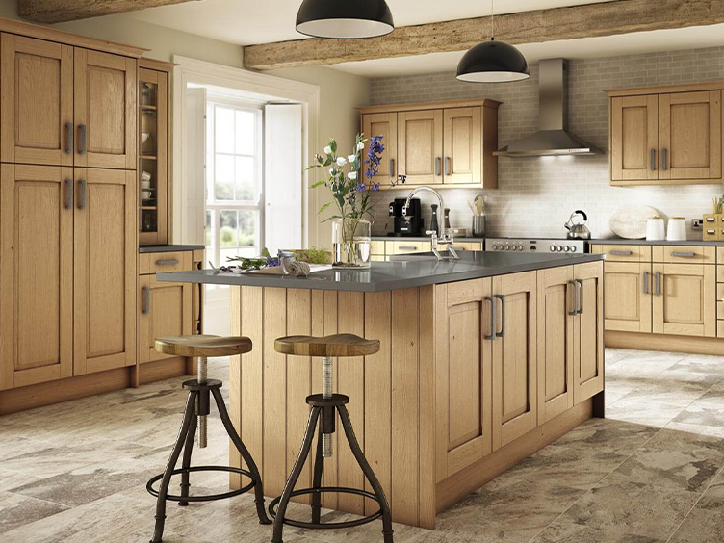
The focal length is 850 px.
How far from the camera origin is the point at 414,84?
353 inches

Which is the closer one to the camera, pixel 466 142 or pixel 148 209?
pixel 148 209

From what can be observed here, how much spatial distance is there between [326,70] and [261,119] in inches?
34.3

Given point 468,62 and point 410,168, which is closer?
point 468,62

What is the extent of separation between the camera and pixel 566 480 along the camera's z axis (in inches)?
148

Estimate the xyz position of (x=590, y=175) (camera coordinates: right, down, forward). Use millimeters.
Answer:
(2183, -915, 8064)

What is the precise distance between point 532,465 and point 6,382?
300 cm

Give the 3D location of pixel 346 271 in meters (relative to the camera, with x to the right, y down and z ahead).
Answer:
(-0.07, 0.00, 3.57)

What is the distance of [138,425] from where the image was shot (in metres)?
4.75

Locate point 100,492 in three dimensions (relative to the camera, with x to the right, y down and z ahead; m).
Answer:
(-1.10, 0.93, 3.59)

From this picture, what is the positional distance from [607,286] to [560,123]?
1.63m

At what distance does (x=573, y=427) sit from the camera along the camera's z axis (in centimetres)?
472

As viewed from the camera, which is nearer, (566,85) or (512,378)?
(512,378)

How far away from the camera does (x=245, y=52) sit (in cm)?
739

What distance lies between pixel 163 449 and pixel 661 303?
471 cm

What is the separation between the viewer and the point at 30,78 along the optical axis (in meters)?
4.99

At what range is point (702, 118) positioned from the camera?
7.20 meters

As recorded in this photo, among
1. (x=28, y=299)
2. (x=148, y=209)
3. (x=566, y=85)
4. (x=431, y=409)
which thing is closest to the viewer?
(x=431, y=409)

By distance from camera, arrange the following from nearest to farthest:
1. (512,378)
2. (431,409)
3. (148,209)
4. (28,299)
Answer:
(431,409) → (512,378) → (28,299) → (148,209)

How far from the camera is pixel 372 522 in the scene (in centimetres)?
324

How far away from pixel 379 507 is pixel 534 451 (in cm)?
134

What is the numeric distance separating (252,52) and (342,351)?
5.07m

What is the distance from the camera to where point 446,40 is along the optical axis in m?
6.54
